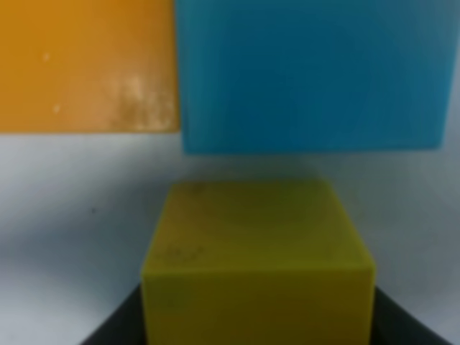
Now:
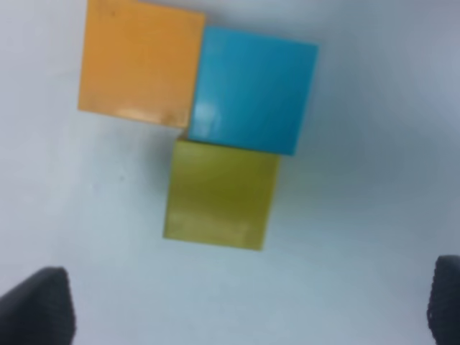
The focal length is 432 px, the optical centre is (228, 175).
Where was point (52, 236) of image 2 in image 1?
out of view
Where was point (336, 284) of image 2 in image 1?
out of view
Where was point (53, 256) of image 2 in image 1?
out of view
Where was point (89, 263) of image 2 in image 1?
out of view
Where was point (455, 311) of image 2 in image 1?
on the gripper
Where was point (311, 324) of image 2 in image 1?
out of view
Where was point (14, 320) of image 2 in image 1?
on the gripper
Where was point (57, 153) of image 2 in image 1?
out of view
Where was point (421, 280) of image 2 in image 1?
out of view
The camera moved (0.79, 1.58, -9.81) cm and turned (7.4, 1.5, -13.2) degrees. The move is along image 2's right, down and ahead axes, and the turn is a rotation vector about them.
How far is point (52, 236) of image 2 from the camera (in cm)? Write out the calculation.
Match in image 1: out of view, so can't triangulate
Depth: about 20.1 cm
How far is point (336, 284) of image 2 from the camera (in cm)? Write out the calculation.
Match in image 1: out of view, so can't triangulate
Depth: about 20.0 cm
